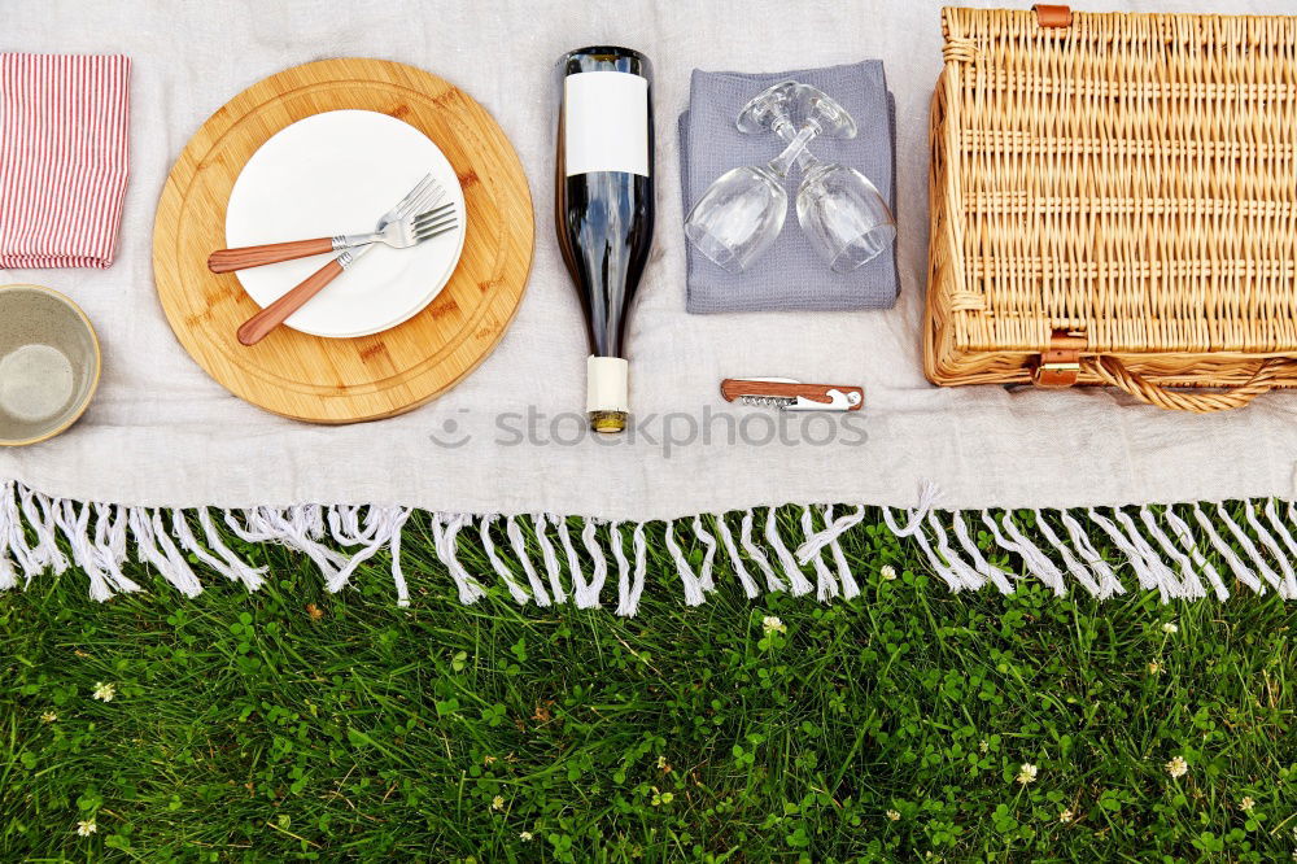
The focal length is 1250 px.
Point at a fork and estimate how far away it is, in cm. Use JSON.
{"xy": [337, 241], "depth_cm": 97.2}
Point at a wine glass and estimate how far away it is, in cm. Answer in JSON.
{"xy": [825, 184], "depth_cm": 96.1}
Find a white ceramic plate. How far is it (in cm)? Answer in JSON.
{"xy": [343, 201], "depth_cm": 99.2}
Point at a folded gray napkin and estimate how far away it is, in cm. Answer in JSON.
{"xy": [791, 247], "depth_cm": 100.3}
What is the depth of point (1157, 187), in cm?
93.1
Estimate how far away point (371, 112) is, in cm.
100.5
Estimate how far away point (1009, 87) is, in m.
0.93
